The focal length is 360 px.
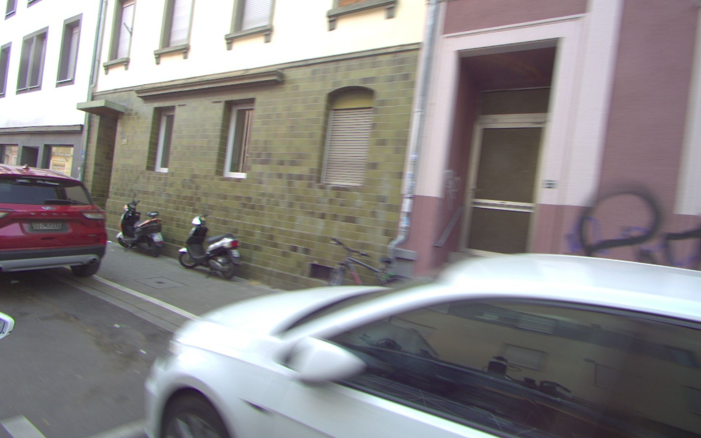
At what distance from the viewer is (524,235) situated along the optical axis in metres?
5.85

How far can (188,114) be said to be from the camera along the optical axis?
8.37 meters

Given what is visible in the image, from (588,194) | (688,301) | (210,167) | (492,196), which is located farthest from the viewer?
(210,167)

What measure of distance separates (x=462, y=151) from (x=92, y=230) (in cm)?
590

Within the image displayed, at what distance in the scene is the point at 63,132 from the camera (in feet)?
37.7

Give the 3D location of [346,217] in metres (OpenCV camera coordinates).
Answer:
(-0.10, -0.18, 5.98)

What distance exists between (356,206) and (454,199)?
5.33ft

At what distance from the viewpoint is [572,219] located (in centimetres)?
430

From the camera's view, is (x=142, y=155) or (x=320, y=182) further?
(x=142, y=155)

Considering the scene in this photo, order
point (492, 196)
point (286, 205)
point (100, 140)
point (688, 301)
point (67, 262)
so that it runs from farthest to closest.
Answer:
point (100, 140) > point (286, 205) > point (492, 196) > point (67, 262) > point (688, 301)

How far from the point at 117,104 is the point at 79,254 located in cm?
654

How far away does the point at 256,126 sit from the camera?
718cm

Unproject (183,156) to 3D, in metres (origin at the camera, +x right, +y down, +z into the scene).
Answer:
(-3.92, -1.63, 8.39)

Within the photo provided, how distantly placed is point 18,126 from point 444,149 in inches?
664

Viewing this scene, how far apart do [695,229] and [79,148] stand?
1424 centimetres

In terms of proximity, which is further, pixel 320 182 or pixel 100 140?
pixel 100 140

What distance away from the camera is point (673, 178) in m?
3.88

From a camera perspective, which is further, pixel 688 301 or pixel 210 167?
pixel 210 167

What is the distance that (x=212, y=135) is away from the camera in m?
7.89

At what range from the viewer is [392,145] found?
5.60 meters

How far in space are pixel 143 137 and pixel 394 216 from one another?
7.38m

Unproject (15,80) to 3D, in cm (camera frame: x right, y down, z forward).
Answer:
(-1336, -566, 1430)

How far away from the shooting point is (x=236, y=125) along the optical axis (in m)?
8.00
